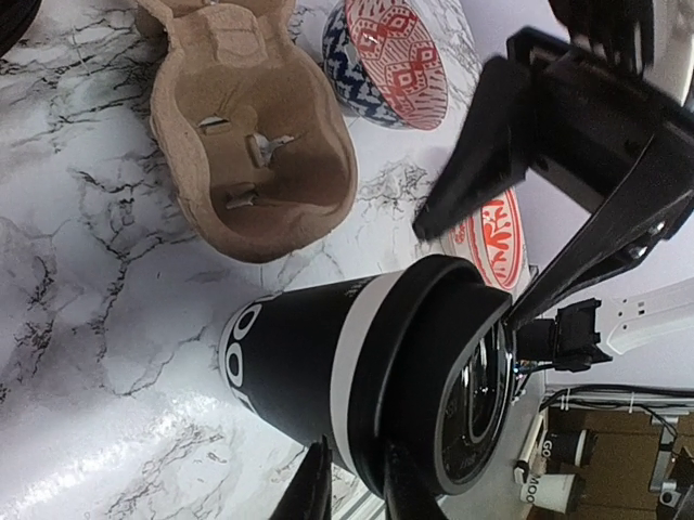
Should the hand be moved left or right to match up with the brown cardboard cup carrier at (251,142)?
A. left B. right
A

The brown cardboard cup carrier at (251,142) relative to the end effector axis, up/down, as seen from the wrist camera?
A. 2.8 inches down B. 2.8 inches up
B

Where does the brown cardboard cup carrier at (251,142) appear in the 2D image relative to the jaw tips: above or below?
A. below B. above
B

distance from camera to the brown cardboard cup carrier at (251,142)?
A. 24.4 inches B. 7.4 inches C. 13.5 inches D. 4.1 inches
B

